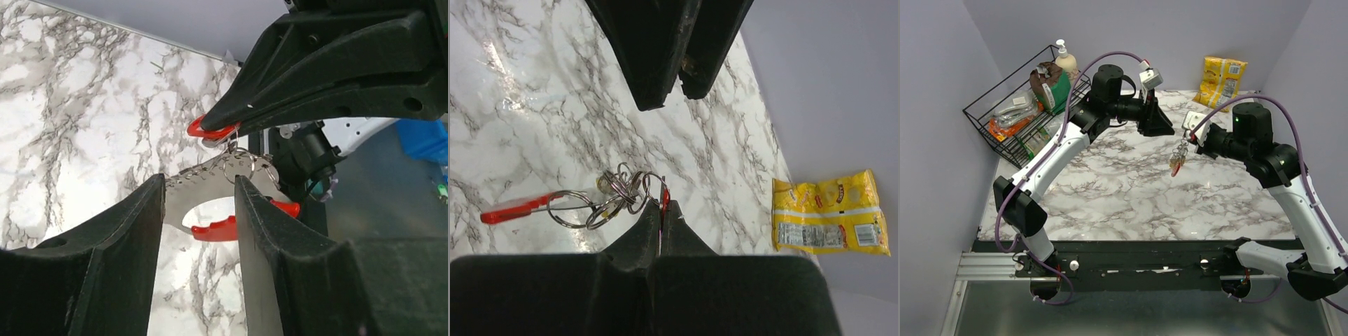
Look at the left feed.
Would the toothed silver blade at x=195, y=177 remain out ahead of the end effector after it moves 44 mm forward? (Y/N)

N.

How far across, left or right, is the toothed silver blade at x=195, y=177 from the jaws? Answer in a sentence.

The lateral offset of the toothed silver blade at x=195, y=177 from the gripper fingertips is 4 mm left.

